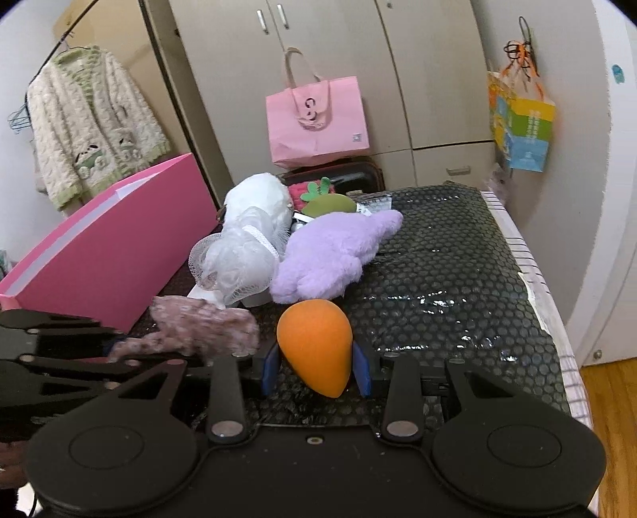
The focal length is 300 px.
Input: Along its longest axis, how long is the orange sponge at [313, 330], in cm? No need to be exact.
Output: 5 cm
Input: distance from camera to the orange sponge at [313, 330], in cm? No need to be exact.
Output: 13 cm
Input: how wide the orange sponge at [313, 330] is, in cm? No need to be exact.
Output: 3 cm
